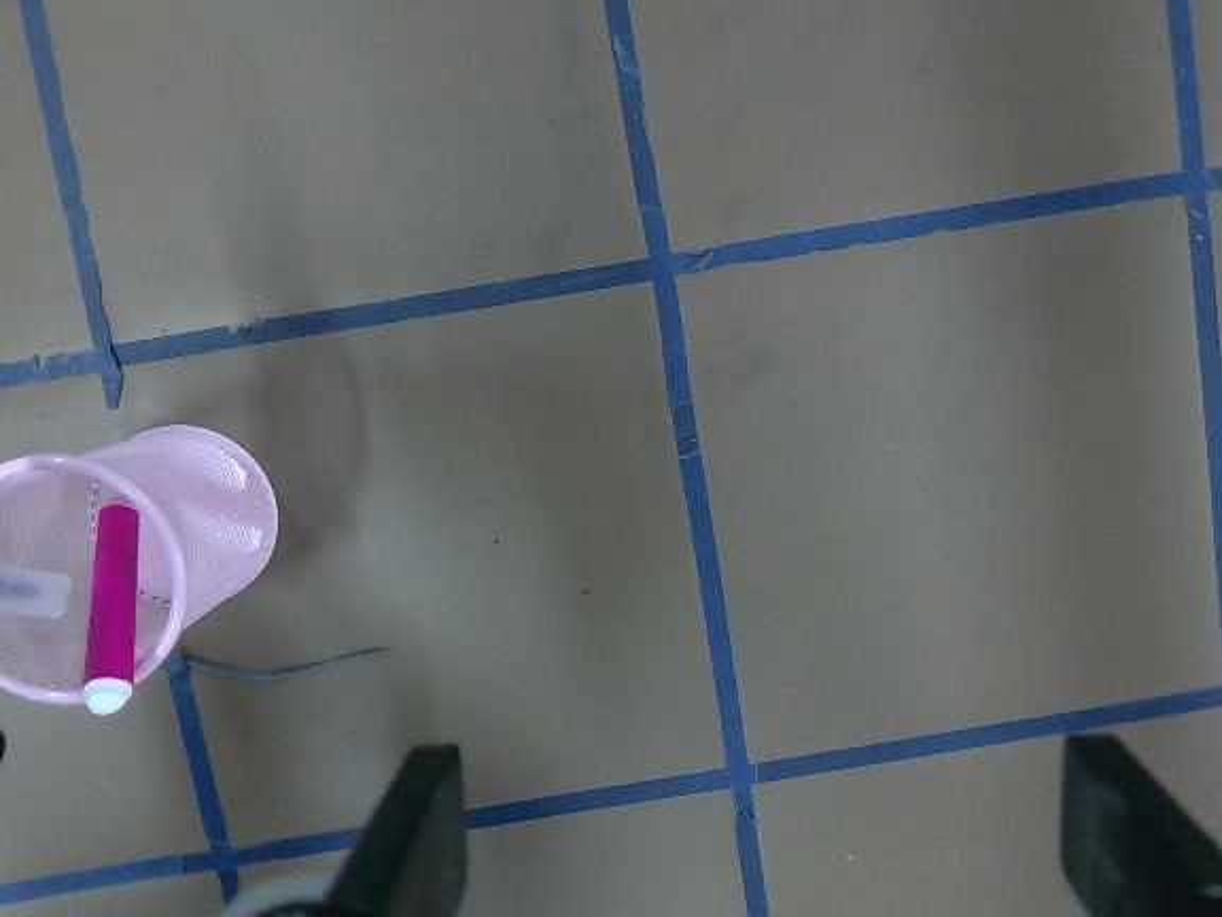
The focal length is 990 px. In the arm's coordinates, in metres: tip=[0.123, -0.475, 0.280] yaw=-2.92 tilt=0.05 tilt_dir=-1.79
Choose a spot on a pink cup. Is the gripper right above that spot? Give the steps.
Pink cup: at (200, 493)
Where the gripper would land: (698, 494)
Gap right in the image ≈ -0.196 m
Gap up in the image ≈ 0.013 m
Image right, in the arm's axes = (cos(yaw), sin(yaw)) = (cos(-2.92), sin(-2.92)) = (-0.976, -0.220)
Image up, in the arm's axes = (-sin(yaw), cos(yaw)) = (0.220, -0.976)
Move = gap right * image right + gap up * image up = -0.196 * (-0.976, -0.220) + 0.013 * (0.220, -0.976) = (0.194, 0.030) m
New position = tip + move = (0.123, -0.475) + (0.194, 0.030) = (0.317, -0.445) m
Length of the move = sqrt(0.194^2 + 0.030^2) = 0.196 m
Lined up (within 0.02 m)? 0.196 >= 0.02, so no
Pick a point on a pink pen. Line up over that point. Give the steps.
Pink pen: at (111, 646)
Where the gripper would land: (698, 494)
Gap right in the image ≈ -0.211 m
Gap up in the image ≈ -0.034 m
Image right, in the arm's axes = (cos(yaw), sin(yaw)) = (cos(-2.92), sin(-2.92)) = (-0.976, -0.220)
Image up, in the arm's axes = (-sin(yaw), cos(yaw)) = (0.220, -0.976)
Move = gap right * image right + gap up * image up = -0.211 * (-0.976, -0.220) + (-0.034) * (0.220, -0.976) = (0.198, 0.080) m
New position = tip + move = (0.123, -0.475) + (0.198, 0.080) = (0.321, -0.395) m
Length of the move = sqrt(0.198^2 + 0.080^2) = 0.214 m
Lined up before moving (within 0.02 m)? 0.214 >= 0.02, so no
